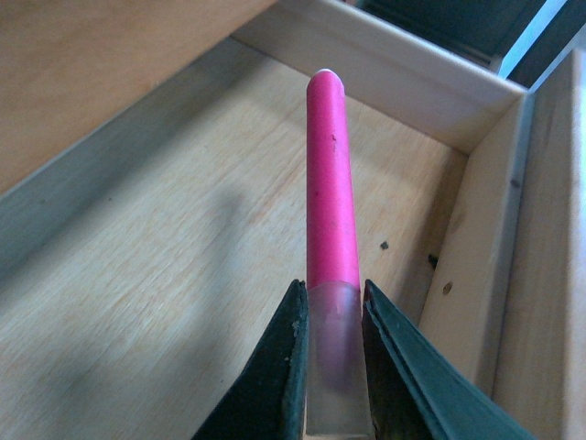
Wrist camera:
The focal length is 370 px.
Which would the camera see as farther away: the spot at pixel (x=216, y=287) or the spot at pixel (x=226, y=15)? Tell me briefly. That's the spot at pixel (x=216, y=287).
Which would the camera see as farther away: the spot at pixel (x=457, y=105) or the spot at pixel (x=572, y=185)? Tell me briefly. That's the spot at pixel (x=457, y=105).
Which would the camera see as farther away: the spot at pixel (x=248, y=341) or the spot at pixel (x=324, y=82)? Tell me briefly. That's the spot at pixel (x=248, y=341).
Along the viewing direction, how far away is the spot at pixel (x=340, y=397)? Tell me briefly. Around 8.6 cm.
